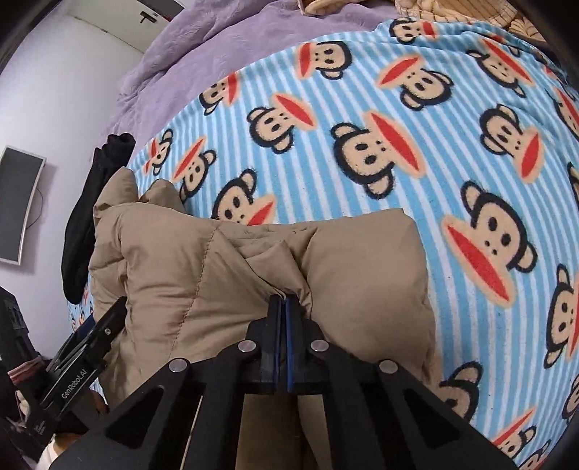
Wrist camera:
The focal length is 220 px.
For this image, determine the depth of pixel column 130, row 300.

Maybe 0.125 m.

For this image, determine the depth of pixel column 119, row 274.

Maybe 0.140 m.

For this image, determine the depth of pixel column 187, row 120.

Maybe 0.277 m.

For this image, determine the depth of pixel column 305, row 368.

Maybe 0.068 m.

For this image, determine the depth of pixel column 245, row 144.

Maybe 0.219 m.

For this image, determine the depth of pixel column 376, row 107.

Maybe 0.165 m.

